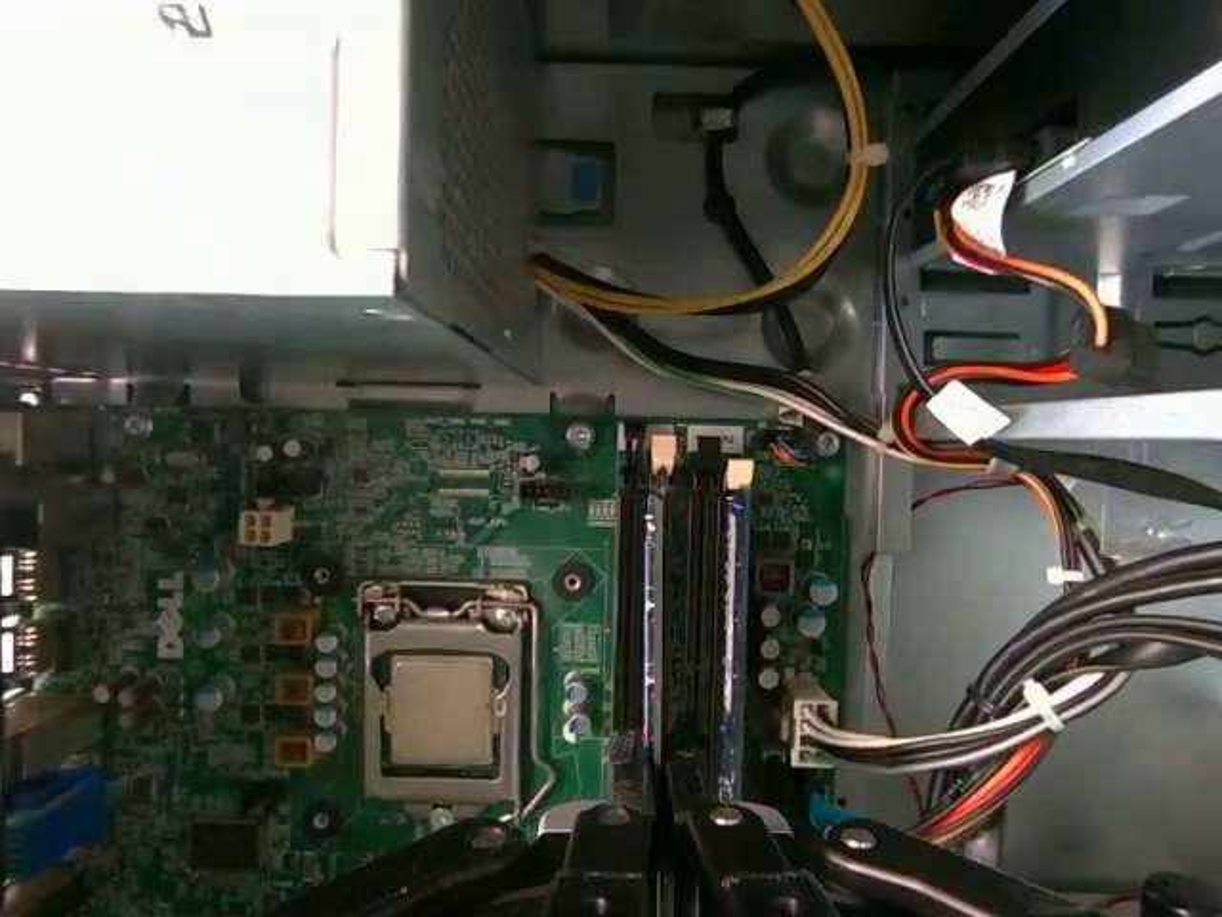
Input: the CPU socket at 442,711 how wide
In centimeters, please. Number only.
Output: 4.6
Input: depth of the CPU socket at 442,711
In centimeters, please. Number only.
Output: 22.0
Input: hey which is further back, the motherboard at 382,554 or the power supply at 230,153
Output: motherboard
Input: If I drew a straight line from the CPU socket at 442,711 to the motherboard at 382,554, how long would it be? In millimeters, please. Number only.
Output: 49
